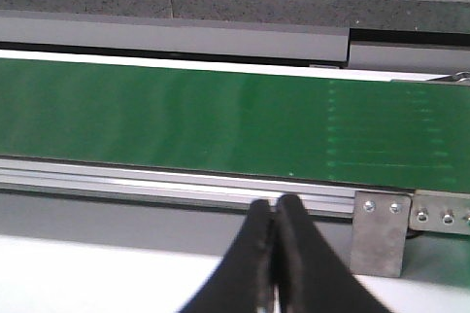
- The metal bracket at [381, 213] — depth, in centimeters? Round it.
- approximately 30 centimeters
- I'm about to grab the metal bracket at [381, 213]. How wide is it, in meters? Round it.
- approximately 0.03 meters
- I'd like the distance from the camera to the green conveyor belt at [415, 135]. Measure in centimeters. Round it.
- approximately 35 centimeters
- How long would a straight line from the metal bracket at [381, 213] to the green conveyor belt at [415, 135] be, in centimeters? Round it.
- approximately 8 centimeters
